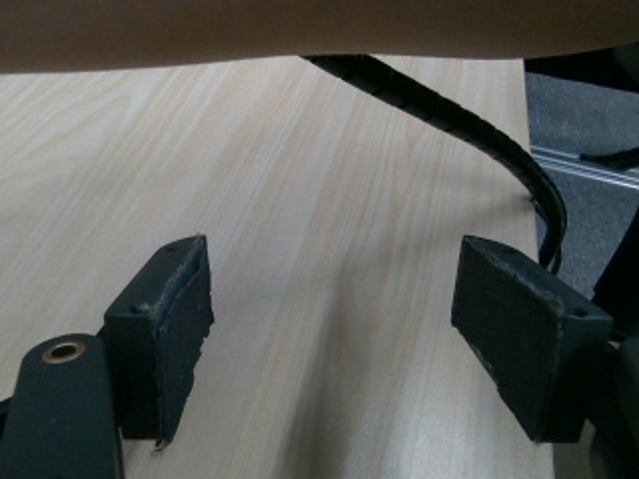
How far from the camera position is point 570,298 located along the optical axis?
0.247 feet

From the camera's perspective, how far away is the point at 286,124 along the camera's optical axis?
0.248 m

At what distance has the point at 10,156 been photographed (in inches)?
8.41

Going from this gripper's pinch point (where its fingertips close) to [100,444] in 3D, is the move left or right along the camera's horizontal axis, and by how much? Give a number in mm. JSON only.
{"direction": "left", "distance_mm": 28}

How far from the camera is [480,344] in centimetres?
9.5

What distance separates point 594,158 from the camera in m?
1.285

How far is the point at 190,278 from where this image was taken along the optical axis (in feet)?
0.277

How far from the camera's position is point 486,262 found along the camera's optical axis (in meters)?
0.092

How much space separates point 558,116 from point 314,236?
1.510 metres

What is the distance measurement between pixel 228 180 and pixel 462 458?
155 millimetres

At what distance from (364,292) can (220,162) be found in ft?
0.335

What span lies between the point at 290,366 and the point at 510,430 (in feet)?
0.261

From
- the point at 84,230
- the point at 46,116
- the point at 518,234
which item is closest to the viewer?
the point at 84,230

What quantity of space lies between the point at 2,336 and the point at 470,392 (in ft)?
0.574

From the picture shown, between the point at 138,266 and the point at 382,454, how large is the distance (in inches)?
4.72

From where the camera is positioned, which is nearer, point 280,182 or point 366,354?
point 366,354

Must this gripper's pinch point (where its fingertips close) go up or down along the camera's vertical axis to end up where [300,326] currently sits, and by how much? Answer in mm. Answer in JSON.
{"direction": "down", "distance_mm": 27}

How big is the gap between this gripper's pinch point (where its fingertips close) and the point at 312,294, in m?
0.068

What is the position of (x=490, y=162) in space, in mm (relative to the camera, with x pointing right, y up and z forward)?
(93, 42, 243)

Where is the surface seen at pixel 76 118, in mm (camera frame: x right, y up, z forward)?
(-137, 68, 236)

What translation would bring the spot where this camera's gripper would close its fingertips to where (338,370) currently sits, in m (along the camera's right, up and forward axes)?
(0.004, -0.041, 0.047)

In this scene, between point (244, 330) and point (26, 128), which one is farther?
point (26, 128)

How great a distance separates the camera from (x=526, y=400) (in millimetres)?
79

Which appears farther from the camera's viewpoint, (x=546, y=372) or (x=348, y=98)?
(x=348, y=98)

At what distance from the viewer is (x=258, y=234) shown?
7.75 inches

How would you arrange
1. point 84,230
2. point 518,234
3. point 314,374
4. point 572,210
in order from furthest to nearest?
1. point 572,210
2. point 518,234
3. point 84,230
4. point 314,374

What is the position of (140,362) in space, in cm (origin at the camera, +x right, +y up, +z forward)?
(-2.9, -2.0, 6.8)
